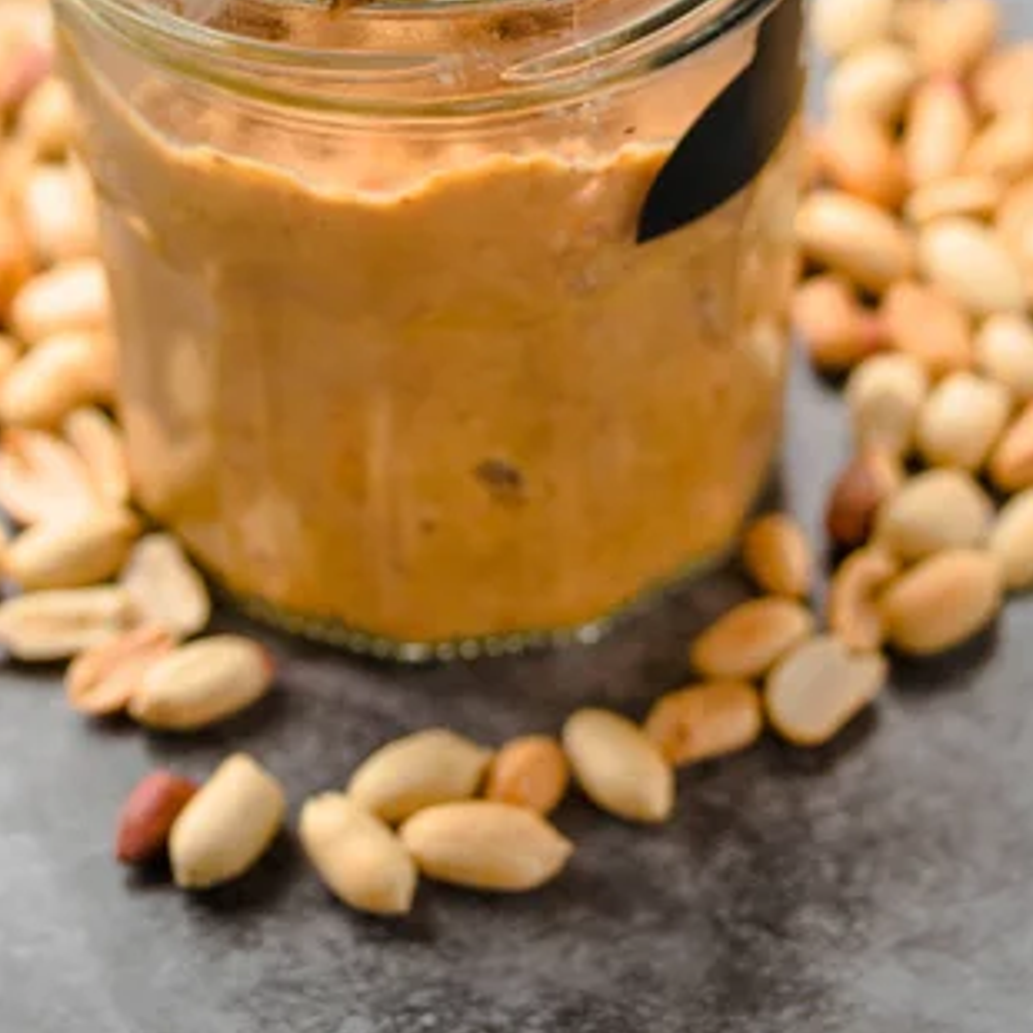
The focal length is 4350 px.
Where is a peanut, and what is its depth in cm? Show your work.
Position in the image: (484, 844)
Opposite edges: (401, 834), (568, 854)
Size in the image = sqrt((568 - 401)^2 + (854 - 834)^2) = 168 px
Real size ≈ 1.6 cm
Depth = focal length * real size / size in the image = 4350 * 1.6 / 168 = 41.4 cm
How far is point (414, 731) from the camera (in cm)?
42.1
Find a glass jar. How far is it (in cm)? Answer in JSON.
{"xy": [454, 158], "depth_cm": 38.6}
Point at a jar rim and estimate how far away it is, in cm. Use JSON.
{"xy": [468, 1], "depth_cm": 37.3}
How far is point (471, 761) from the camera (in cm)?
41.4
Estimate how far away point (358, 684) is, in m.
0.426
